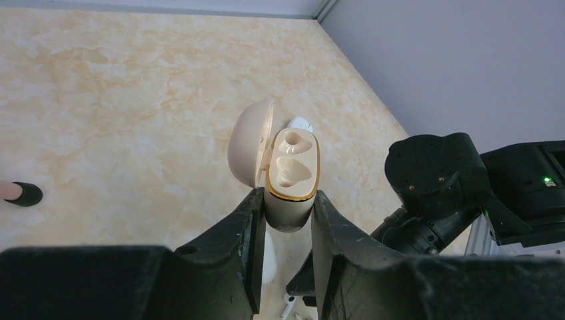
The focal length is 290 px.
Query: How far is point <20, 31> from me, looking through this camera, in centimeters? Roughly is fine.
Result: Around 33 cm
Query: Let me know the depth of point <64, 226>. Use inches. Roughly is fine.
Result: Around 10 in
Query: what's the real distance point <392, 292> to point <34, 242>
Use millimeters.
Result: Around 312 mm
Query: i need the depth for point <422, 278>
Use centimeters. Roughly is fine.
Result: Around 3 cm
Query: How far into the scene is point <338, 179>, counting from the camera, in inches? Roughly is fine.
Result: Around 21 in
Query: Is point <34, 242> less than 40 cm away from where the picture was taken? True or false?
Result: True
